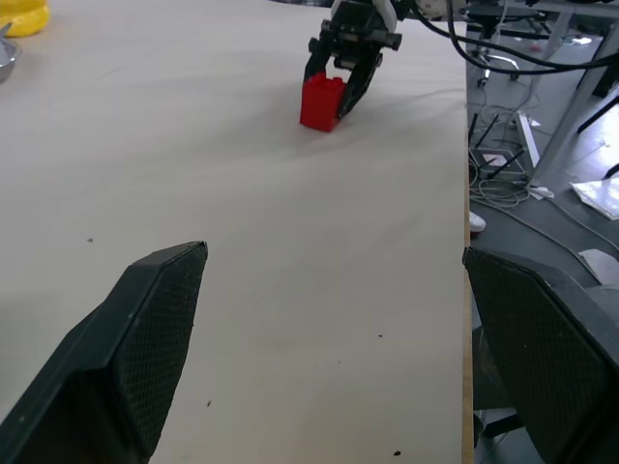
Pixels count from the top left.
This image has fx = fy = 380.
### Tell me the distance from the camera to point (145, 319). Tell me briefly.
The camera is separated from point (145, 319) by 6.5 cm.

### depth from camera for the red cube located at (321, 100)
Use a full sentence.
The camera depth at the red cube located at (321, 100) is 33.6 cm.

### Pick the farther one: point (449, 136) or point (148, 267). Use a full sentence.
Of point (449, 136) and point (148, 267), the more distant from the viewpoint is point (449, 136).

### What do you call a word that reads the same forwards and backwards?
A palindrome

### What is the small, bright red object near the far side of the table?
It is a red block, held by a black robotic gripper.

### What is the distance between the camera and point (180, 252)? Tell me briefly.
The depth of point (180, 252) is 8.6 cm.

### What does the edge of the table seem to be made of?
The table's edge looks like wood.

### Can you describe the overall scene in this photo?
A pale tabletop fills most of the view, with dark gripper fingers reaching in from both sides. Farther back, another robotic gripper is at work on the table, and part of a yellow item shows in a corner. Beyond the table's edge is a grey floor cluttered with cables and other items.

